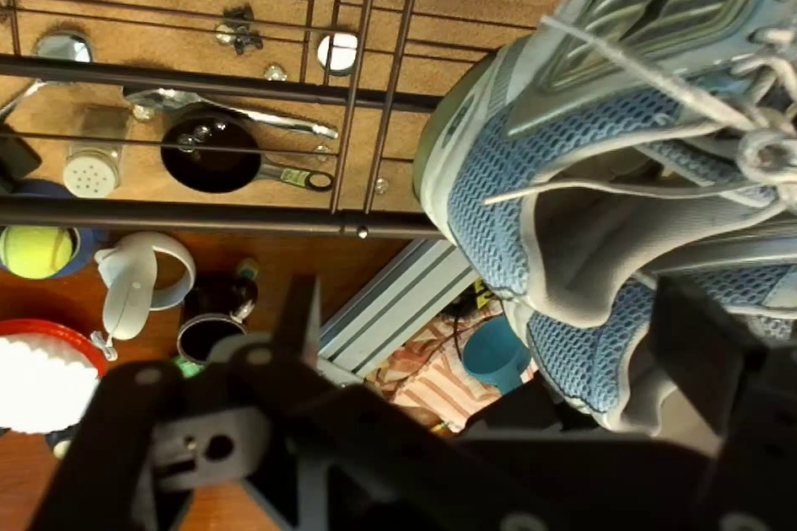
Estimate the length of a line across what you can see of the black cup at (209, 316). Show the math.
Actual size ≈ 7.2 cm
Opposite edges: (183, 308), (245, 327)
Size in the image = sqrt((245 - 183)^2 + (327 - 308)^2) = 65 px
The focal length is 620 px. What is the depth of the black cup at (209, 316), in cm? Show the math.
Depth = focal length * actual size / size in the image = 620 * 7.2 / 65 = 68.7 cm
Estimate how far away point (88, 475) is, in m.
0.085
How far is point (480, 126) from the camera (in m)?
0.266
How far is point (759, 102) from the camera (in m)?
0.208
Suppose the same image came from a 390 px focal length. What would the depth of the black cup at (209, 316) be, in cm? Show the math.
Depth = focal length * actual size / size in the image = 390 * 7.2 / 65 = 43.2 cm
